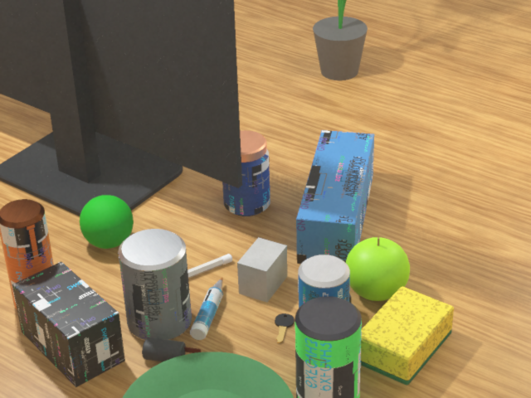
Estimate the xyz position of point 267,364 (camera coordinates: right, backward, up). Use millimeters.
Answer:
(2, -1256, -181)

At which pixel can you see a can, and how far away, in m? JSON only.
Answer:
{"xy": [155, 284], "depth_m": 1.238}

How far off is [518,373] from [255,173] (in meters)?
0.416

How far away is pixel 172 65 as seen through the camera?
4.479ft

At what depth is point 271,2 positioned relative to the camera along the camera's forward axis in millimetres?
2007

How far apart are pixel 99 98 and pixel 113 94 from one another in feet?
0.097

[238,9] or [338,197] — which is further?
[238,9]

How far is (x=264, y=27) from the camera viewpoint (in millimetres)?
1929

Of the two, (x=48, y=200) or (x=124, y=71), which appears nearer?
(x=124, y=71)

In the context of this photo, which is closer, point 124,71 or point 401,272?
point 401,272

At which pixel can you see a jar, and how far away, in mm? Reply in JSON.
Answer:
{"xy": [252, 177], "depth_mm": 1445}

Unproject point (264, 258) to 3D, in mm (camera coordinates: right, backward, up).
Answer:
(-1, -1336, -69)

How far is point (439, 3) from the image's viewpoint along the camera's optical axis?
198.7 centimetres

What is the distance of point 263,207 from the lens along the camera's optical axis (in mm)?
1481

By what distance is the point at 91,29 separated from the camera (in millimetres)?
1422

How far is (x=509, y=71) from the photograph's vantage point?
5.847 feet

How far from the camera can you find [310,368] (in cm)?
114.0

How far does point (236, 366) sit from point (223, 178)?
27.2 centimetres

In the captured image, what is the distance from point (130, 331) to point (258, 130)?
0.460m
